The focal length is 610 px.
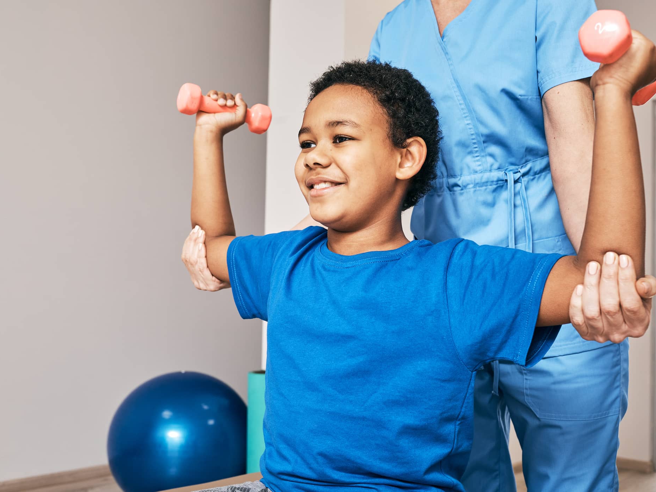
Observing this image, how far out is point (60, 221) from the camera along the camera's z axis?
279 cm

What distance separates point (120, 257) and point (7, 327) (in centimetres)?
60

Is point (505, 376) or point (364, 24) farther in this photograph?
point (364, 24)

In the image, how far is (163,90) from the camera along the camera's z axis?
3.21 metres

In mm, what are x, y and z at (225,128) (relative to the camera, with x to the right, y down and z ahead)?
(-185, -212, 1097)

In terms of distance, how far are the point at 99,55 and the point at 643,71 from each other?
2.83 m

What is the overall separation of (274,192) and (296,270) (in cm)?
138

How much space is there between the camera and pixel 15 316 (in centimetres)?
264

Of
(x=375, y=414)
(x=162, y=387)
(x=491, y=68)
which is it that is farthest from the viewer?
(x=162, y=387)

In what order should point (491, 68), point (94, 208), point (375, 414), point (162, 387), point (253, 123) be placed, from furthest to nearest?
point (94, 208) > point (162, 387) > point (253, 123) > point (491, 68) > point (375, 414)

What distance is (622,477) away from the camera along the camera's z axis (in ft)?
10.3

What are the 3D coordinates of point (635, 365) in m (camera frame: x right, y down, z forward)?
(1.63, 0.64, 3.26)

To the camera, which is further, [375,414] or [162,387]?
[162,387]

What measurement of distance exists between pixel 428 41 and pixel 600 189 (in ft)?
1.55

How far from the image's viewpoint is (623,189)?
24.3 inches

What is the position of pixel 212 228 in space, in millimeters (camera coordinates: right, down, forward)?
(-204, -32, 1078)

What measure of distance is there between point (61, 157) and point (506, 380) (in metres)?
2.48

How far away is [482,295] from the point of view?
73 centimetres

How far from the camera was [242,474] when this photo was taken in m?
1.93

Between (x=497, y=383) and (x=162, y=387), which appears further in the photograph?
(x=162, y=387)

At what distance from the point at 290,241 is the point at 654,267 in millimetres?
2893

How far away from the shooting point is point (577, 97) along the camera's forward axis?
0.85m

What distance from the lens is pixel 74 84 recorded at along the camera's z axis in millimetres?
2854
